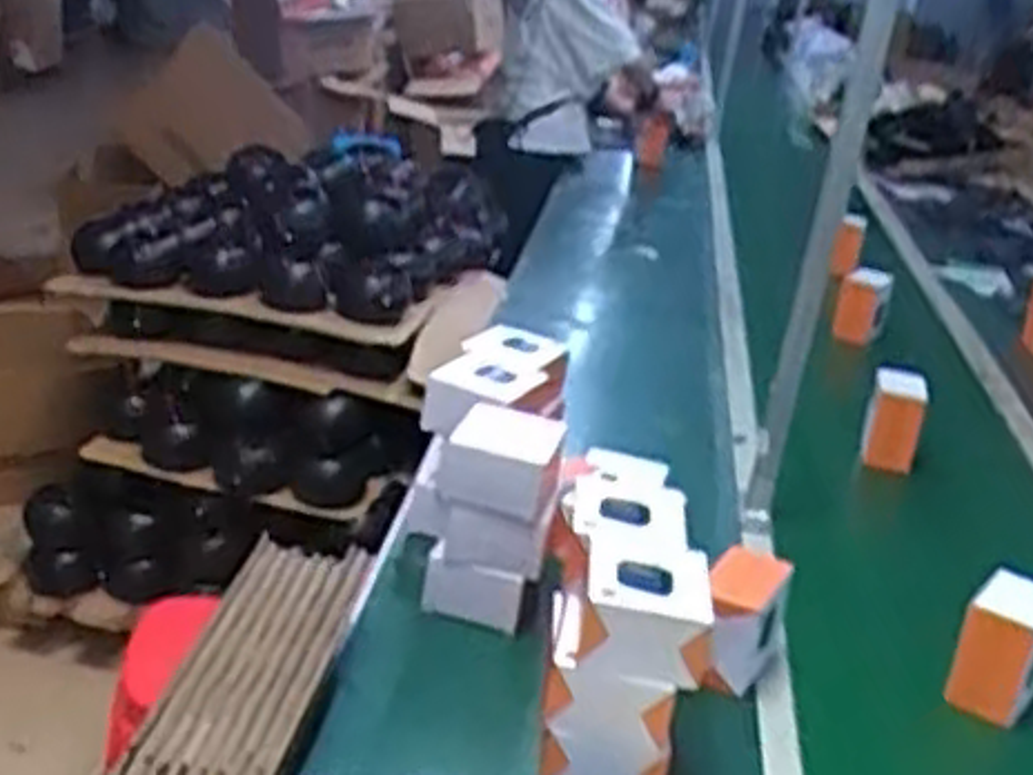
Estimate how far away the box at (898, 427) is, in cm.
175.6
